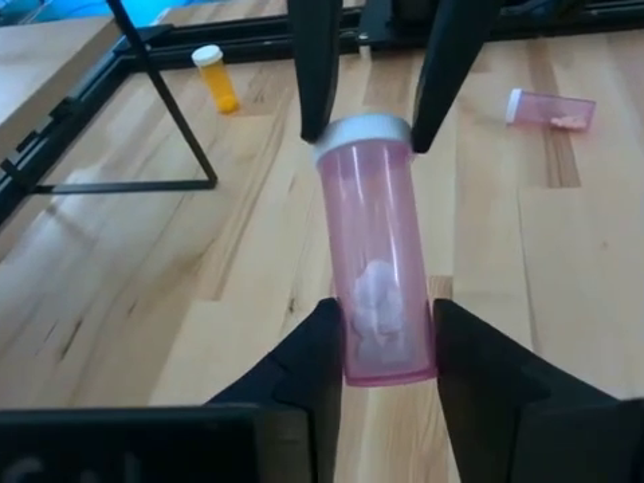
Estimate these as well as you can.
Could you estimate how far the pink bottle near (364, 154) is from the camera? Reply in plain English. I'd say 103 mm.
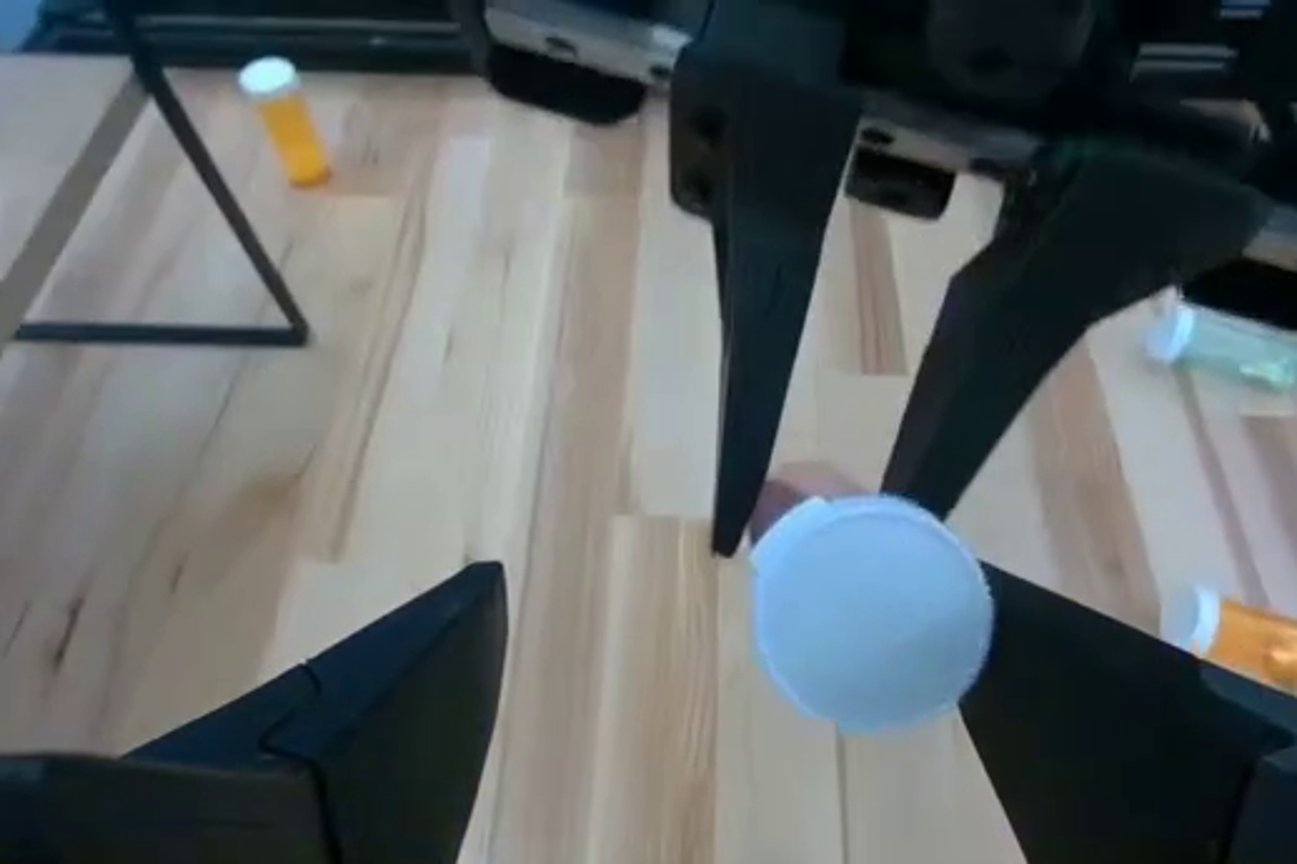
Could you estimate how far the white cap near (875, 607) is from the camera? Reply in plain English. I'd say 89 mm.
